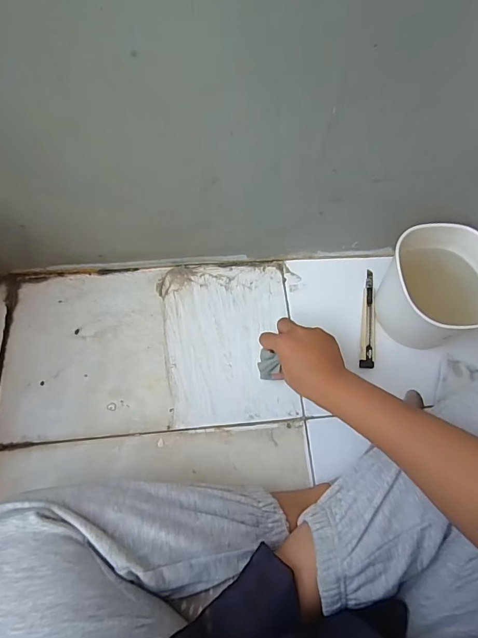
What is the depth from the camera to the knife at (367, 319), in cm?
58.0
